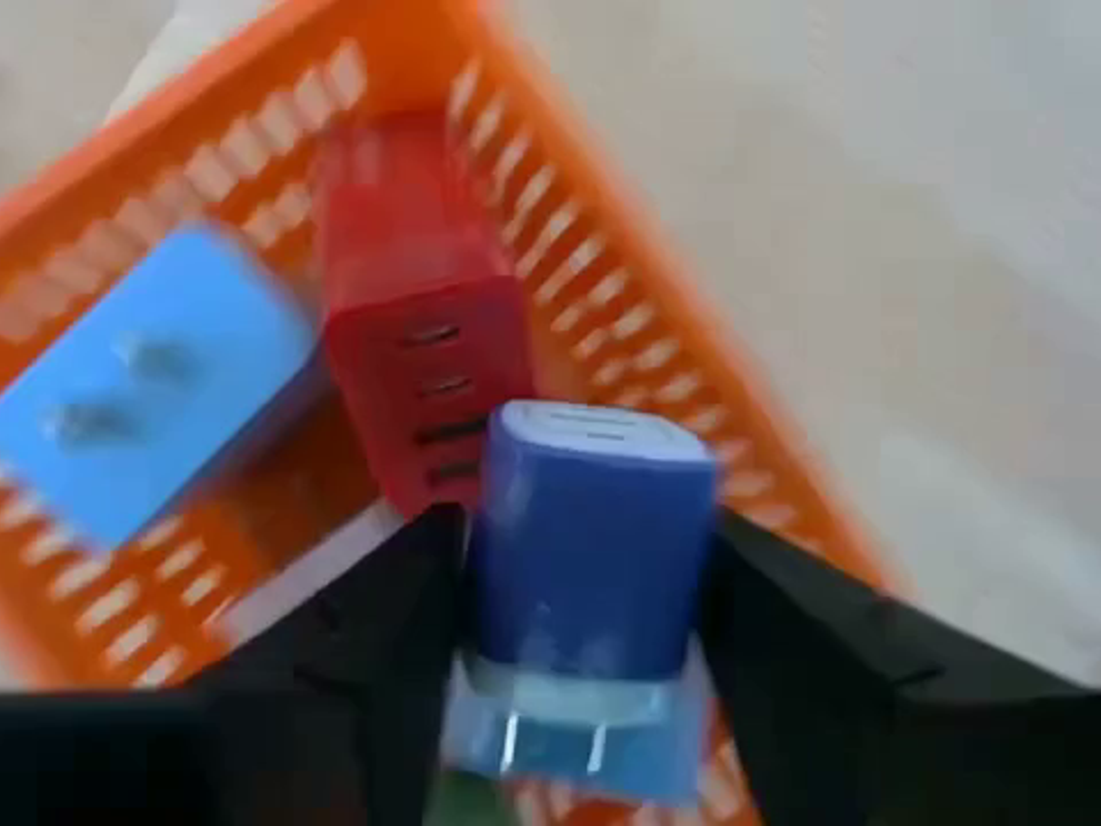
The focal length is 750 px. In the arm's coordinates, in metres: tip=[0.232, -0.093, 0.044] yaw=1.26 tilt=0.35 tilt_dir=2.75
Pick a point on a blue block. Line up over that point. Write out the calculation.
Blue block: pixel (588, 551)
Where the gripper would land: (584, 537)
Error right in the image ≈ -0.002 m
Error up in the image ≈ 0.003 m
Image right, in the arm's axes = (cos(yaw), sin(yaw)) = (cos(1.26), sin(1.26)) = (0.306, 0.952)
Image up, in the arm's axes = (-sin(yaw), cos(yaw)) = (-0.952, 0.306)
Move = error right × image right + error up × image up = -0.002 × (0.306, 0.952) + 0.003 × (-0.952, 0.306) = (-0.003, -0.001) m
Goal = tip + move = (0.232, -0.093) + (-0.003, -0.001) = (0.229, -0.094) m
Distance to move = √((-0.003)² + (-0.001)²) = 0.003 m
Lined up already (within 0.02 m)? 0.003 < 0.02, so yes
